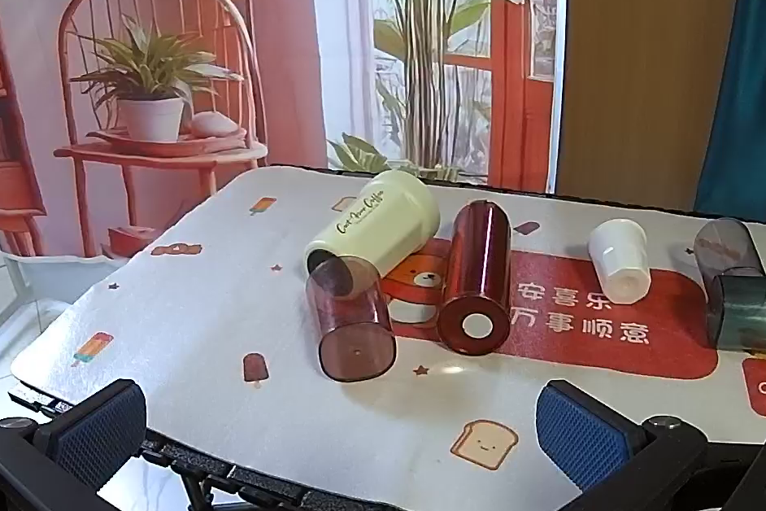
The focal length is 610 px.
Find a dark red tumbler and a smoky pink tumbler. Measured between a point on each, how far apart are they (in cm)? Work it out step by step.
Dark red tumbler: pixel (476, 288), depth ≈ 50.0 cm
Smoky pink tumbler: pixel (350, 323), depth ≈ 46.5 cm
Gap across the image ≈ 10.9 cm
Depth gap = 50.0 - 46.5 = 3.5 cm
Total distance = √(gap across the image² + depth gap²) = √(10.9² + 3.5²) = 11.4 cm
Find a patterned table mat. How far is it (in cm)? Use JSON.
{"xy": [218, 341], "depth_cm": 54.6}
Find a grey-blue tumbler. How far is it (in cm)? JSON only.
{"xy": [757, 312], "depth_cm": 44.5}
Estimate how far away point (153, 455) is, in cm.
43.0
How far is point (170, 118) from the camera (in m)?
1.079
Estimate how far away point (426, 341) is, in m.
0.530
